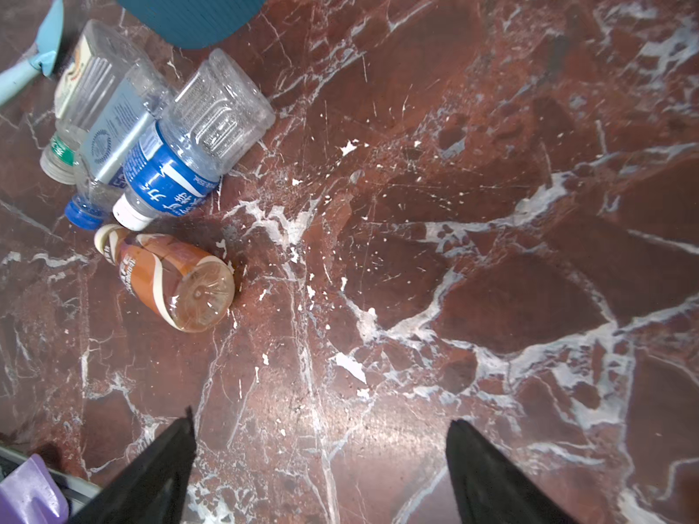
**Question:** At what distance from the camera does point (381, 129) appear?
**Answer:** 22.9 centimetres

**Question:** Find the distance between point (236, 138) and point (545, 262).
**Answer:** 22.9 centimetres

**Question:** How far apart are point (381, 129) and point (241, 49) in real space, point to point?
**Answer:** 16.2 centimetres

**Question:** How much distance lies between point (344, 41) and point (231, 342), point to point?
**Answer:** 25.6 centimetres

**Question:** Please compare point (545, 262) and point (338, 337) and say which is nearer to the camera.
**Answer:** Point (545, 262)

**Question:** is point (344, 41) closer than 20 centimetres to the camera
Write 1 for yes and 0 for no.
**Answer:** 0

